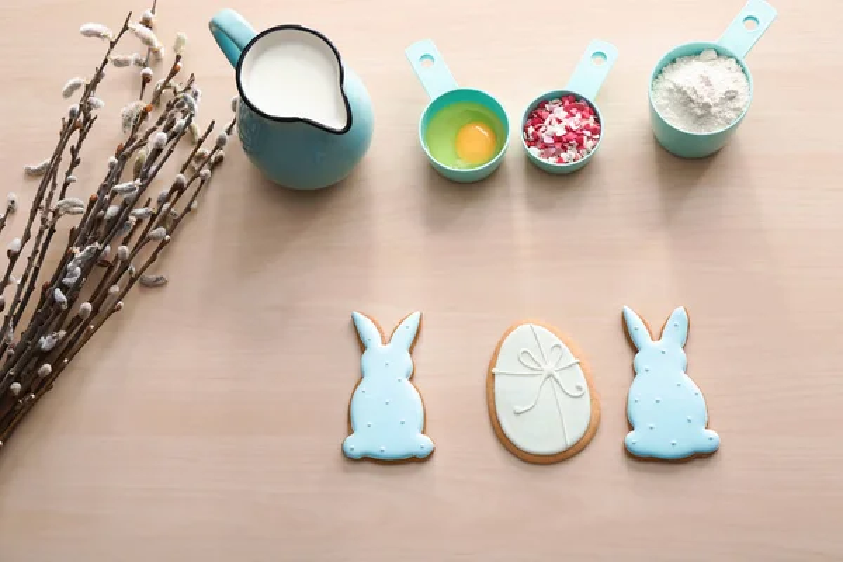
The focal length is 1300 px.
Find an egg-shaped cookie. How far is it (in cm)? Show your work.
Location: (541, 395)
Opposite edges: (521, 323), (558, 460)
Apparent span = √((558 - 521)² + (460 - 323)²) = 142 px
Physical span ≈ 10.6 cm
Depth = focal length × physical span / apparent span = 1300 × 10.6 / 142 = 97.0 cm
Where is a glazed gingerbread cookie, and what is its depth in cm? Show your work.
Location: (387, 396)
Opposite edges: (371, 319), (387, 461)
Apparent span = √((387 - 371)² + (461 - 319)²) = 143 px
Physical span ≈ 10.8 cm
Depth = focal length × physical span / apparent span = 1300 × 10.8 / 143 = 98.2 cm
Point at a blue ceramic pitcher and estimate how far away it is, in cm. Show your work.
Location: (295, 103)
Opposite edges: (232, 10), (343, 177)
Apparent span = √((343 - 232)² + (177 - 10)²) = 201 px
Physical span ≈ 15.2 cm
Depth = focal length × physical span / apparent span = 1300 × 15.2 / 201 = 98.3 cm
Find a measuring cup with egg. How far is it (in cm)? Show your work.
Location: (457, 121)
Opposite edges: (419, 41), (485, 177)
Apparent span = √((485 - 419)² + (177 - 41)²) = 151 px
Physical span ≈ 12.2 cm
Depth = focal length × physical span / apparent span = 1300 × 12.2 / 151 = 105.0 cm
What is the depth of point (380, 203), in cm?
104.1
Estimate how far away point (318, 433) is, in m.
0.992
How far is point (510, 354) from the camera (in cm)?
98.9
